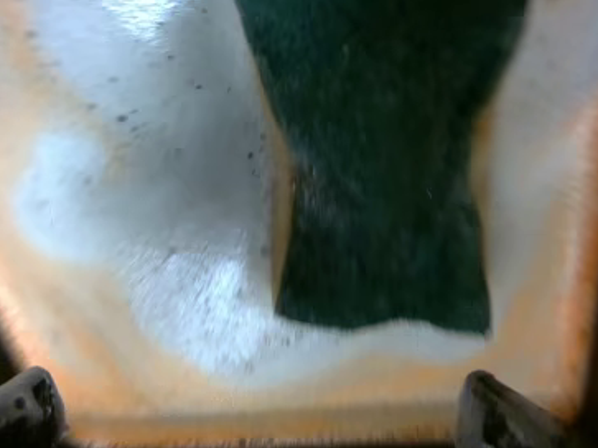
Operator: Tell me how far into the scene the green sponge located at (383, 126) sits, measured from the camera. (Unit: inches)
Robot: 4.5 in, roughly.
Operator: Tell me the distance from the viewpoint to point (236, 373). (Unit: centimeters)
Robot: I'd say 16.9 cm.
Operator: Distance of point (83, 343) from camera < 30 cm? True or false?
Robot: true
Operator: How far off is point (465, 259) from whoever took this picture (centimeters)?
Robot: Close to 13.2 cm.
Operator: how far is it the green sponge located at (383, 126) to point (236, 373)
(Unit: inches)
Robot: roughly 3.7 in
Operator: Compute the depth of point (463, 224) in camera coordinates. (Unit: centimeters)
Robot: Somewhere near 13.0 cm.
